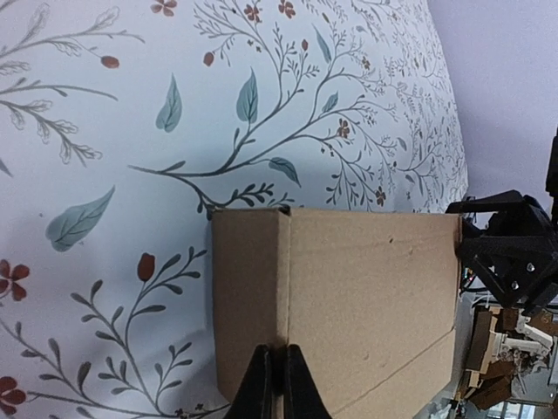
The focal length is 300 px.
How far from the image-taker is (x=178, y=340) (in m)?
0.117

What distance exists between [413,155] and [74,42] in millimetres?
330

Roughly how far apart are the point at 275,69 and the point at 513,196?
225 millimetres

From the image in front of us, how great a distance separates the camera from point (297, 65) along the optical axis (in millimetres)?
177

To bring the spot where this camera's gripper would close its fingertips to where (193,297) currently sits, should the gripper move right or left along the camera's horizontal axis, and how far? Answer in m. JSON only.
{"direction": "left", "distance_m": 0.037}

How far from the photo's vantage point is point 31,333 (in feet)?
0.245

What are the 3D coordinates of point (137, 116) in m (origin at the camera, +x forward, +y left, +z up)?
(0.108, 0.056, 0.036)

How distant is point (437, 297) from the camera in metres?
0.169

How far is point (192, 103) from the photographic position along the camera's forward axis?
0.412 feet

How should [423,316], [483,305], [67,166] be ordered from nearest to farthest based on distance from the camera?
1. [67,166]
2. [423,316]
3. [483,305]

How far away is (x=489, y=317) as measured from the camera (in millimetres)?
674

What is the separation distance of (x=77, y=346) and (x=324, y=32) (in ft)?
0.807

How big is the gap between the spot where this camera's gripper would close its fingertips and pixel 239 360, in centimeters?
2.6

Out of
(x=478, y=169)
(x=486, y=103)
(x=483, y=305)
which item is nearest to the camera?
(x=486, y=103)

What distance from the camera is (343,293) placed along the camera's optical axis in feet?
0.363

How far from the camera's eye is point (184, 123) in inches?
4.85

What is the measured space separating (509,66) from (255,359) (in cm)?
73.6

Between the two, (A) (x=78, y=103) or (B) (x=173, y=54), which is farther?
(B) (x=173, y=54)

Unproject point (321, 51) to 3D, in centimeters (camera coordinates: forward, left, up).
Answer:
(19.6, -3.3, 11.3)

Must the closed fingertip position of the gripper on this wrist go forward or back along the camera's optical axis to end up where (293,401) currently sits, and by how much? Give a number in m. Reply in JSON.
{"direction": "back", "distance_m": 0.031}

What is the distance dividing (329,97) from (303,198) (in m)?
0.079

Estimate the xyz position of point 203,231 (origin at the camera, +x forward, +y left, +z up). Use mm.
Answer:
(129, 32, -12)

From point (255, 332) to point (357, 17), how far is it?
28.4 centimetres

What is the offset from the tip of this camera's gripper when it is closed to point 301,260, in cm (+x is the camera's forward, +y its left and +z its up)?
(0.6, -0.8, 3.4)

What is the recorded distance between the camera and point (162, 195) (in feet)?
0.380

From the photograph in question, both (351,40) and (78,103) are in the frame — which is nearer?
(78,103)

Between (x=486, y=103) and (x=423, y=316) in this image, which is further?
(x=486, y=103)
